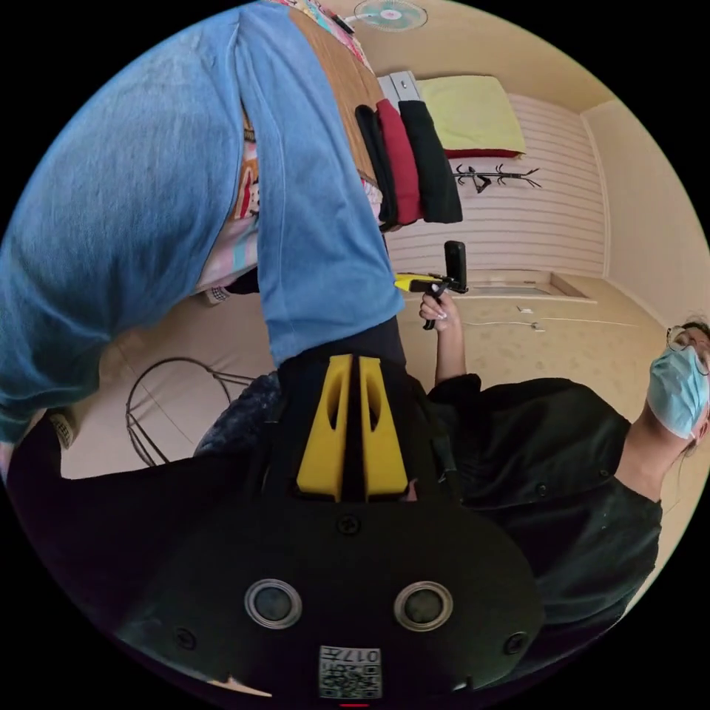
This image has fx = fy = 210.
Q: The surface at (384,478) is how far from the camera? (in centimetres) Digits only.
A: 6
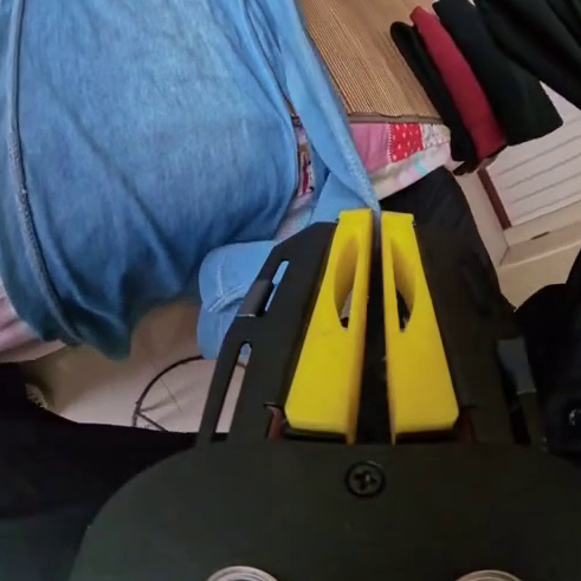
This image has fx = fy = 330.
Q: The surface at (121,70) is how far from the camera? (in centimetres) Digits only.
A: 27
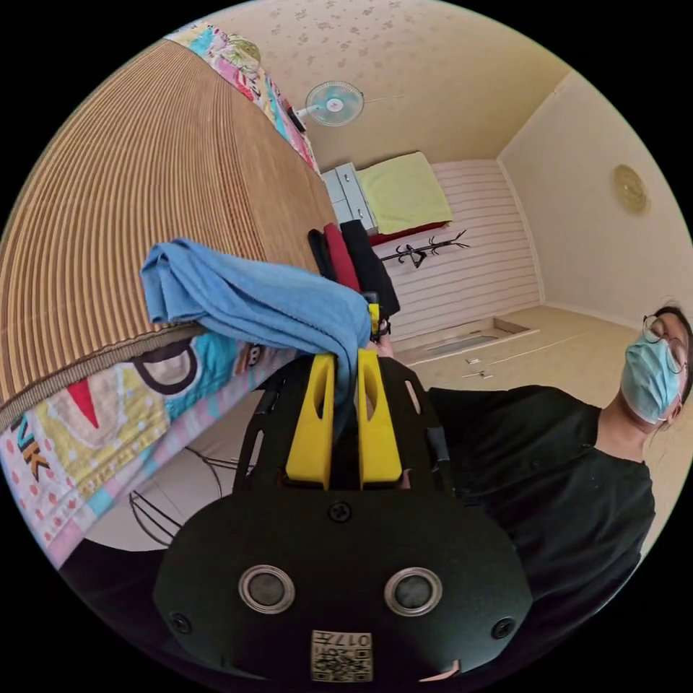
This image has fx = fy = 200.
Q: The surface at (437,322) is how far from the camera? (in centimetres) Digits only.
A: 284
